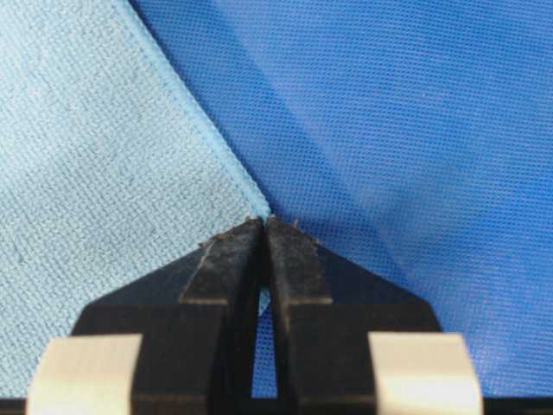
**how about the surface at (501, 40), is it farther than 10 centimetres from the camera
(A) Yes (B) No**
(A) Yes

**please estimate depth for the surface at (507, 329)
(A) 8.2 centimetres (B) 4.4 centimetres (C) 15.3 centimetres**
(C) 15.3 centimetres

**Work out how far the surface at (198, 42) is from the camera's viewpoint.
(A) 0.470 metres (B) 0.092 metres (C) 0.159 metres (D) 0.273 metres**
(C) 0.159 metres

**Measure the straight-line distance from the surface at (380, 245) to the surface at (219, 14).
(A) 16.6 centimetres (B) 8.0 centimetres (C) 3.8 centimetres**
(B) 8.0 centimetres

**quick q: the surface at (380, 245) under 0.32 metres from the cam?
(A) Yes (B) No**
(A) Yes

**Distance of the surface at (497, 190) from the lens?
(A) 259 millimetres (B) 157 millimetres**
(B) 157 millimetres

